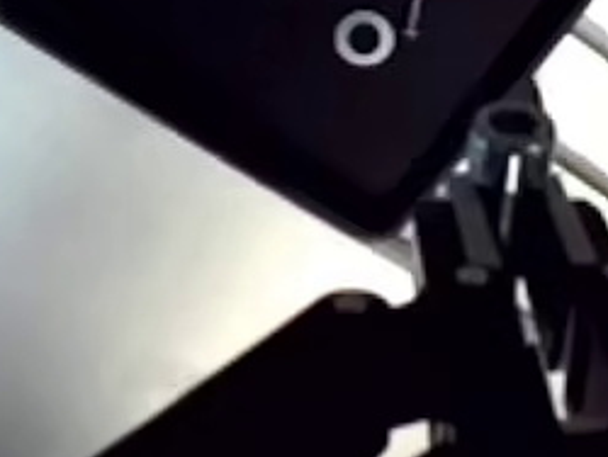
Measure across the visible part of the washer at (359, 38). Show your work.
Physical size ≈ 2.5 cm
Opposite edges: (334, 38), (397, 38)
Size in pixels = 397 − 334 = 63 px
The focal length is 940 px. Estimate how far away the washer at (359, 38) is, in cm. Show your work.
Depth = focal length × physical size / size in pixels = 940 × 2.5 / 63 = 37.3 cm
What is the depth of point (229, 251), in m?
0.413
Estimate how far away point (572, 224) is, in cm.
15.4
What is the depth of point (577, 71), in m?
0.384
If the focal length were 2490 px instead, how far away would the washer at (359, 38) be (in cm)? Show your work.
Depth = focal length × physical size / size in pixels = 2490 × 2.5 / 63 = 98.8 cm
